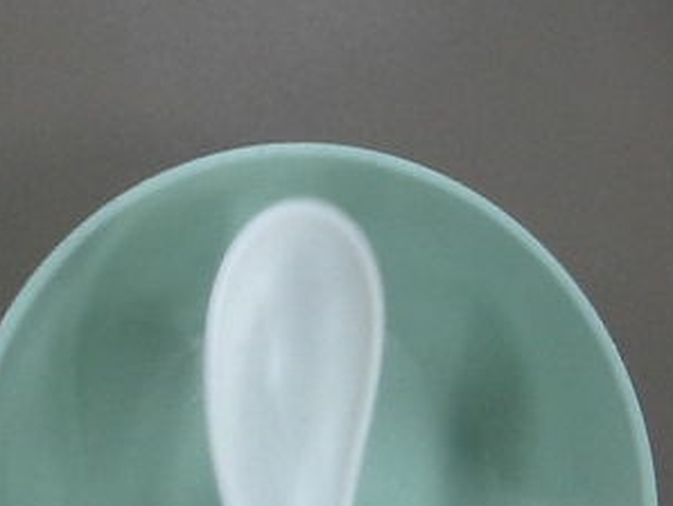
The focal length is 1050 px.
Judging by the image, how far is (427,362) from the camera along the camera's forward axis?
0.246 meters

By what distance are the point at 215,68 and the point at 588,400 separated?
126mm

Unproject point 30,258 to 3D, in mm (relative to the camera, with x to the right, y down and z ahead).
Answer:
(-74, 1, 252)

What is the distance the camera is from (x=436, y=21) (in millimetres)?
291

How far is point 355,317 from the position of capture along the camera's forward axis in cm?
23.3

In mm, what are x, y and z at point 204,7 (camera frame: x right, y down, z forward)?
(-35, -66, 277)

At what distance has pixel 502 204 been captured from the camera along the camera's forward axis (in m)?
0.283

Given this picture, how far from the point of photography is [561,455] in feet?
0.747

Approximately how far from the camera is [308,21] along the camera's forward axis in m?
0.283

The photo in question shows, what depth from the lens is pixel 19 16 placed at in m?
0.265

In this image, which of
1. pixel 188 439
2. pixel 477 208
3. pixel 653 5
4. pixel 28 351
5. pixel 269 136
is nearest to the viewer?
pixel 28 351

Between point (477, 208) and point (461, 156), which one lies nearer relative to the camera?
point (477, 208)

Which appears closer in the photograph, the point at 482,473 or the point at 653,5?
the point at 482,473

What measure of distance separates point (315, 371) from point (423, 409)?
0.034 metres

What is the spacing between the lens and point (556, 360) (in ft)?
0.736

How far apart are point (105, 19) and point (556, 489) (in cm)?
16.0

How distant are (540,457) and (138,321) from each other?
0.300ft

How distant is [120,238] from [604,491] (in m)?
0.110

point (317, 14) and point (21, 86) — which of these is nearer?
point (21, 86)

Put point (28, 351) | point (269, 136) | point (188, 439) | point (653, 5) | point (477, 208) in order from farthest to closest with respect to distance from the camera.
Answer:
point (653, 5)
point (269, 136)
point (188, 439)
point (477, 208)
point (28, 351)

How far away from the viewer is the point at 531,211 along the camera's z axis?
284mm

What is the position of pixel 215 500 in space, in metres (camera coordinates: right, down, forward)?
(-0.028, 0.056, 0.242)

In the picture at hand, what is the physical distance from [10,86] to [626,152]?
0.167 m
